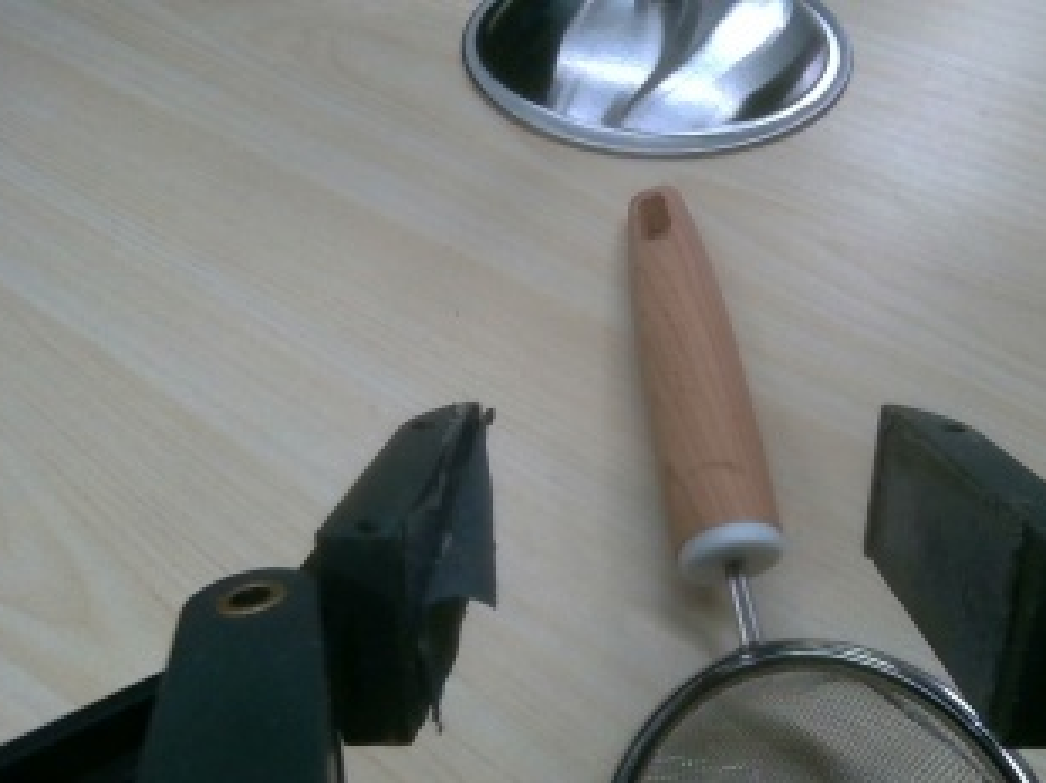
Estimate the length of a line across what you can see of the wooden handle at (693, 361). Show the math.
Actual size ≈ 2.2 cm
Endpoints: (644, 372), (736, 352)
Size in the image = √((736 − 644)² + (372 − 352)²) = 94 px
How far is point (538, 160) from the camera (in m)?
0.239
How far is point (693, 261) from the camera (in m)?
0.189
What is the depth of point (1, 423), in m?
0.179
